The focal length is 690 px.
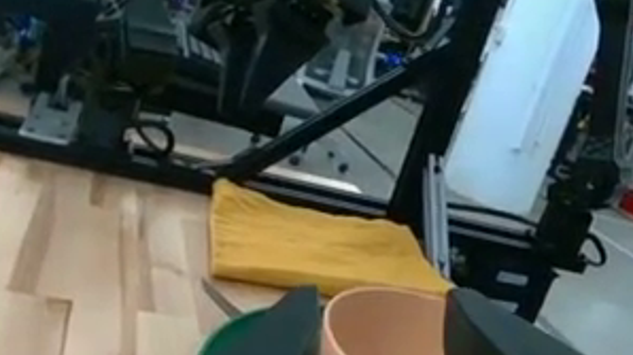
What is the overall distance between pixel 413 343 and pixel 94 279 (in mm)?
219

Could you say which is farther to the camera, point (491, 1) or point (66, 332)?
point (491, 1)

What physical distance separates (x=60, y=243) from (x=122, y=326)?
10.6 cm

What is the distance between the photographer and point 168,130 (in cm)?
75.0

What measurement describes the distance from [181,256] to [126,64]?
9.07 inches

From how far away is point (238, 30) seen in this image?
54.4 cm

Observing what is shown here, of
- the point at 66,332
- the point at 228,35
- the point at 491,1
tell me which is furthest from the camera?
the point at 491,1

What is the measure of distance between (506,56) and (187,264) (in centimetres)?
365.7

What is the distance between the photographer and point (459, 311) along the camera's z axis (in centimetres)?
9.6

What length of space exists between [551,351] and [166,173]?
661 millimetres

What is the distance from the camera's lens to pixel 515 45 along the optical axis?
3.879 meters

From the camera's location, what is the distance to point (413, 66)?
0.796 metres

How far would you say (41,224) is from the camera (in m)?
0.516

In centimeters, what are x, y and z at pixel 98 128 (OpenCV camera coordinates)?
(-22.7, -5.1, 72.0)

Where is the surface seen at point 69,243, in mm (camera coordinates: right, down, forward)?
(-182, 49, 506)

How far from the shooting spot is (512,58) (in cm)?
389.5

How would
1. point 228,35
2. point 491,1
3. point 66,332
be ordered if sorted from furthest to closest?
point 491,1, point 228,35, point 66,332

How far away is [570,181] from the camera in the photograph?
907mm

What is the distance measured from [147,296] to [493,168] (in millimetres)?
3749

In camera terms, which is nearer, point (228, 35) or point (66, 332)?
point (66, 332)

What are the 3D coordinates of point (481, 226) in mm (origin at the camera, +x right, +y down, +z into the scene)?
(226, 67, 941)

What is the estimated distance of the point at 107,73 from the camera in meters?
0.695
